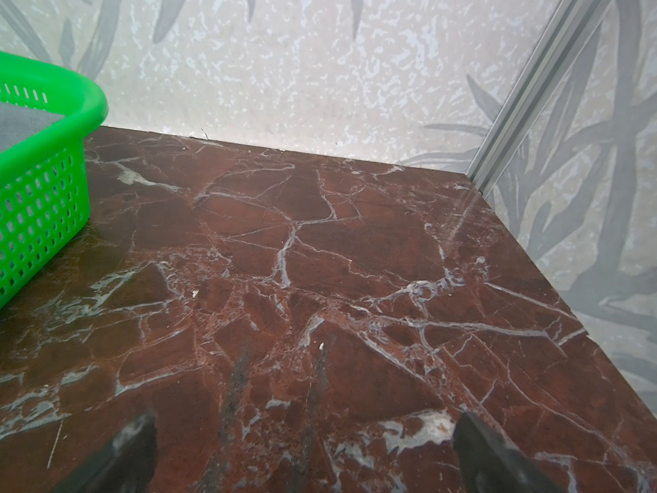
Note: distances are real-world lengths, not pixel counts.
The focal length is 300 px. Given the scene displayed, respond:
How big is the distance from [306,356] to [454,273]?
0.17 metres

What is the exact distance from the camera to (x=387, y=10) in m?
0.36

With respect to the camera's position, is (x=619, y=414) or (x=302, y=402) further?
(x=619, y=414)

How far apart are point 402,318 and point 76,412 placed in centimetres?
22.2

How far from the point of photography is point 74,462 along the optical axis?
0.14m

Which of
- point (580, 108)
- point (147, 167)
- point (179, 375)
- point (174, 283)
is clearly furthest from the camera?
point (580, 108)

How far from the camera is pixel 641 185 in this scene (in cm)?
32.1

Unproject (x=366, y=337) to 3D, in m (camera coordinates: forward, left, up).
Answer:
(0.226, -0.027, -0.064)

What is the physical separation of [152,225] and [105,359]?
12.1 cm

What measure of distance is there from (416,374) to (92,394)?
0.20 metres

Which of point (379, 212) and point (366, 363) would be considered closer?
point (366, 363)

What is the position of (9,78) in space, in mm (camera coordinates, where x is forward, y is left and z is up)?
(210, 243, 120)

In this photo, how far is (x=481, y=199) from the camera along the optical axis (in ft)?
1.38

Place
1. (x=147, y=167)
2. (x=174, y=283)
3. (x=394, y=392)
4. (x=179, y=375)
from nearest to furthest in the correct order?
(x=179, y=375), (x=394, y=392), (x=174, y=283), (x=147, y=167)

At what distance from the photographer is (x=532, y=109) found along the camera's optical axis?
0.43 metres

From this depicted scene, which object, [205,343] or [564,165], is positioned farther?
[564,165]

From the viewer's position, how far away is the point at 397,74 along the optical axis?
16.10 inches

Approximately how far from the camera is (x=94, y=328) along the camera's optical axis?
183mm

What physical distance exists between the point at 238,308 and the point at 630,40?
0.46 meters

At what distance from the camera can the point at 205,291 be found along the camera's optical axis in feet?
0.73

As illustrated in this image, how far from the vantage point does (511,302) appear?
28.8 centimetres

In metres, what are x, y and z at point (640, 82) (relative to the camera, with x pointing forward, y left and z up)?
(0.332, -0.308, 0.152)

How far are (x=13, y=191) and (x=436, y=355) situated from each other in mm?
294
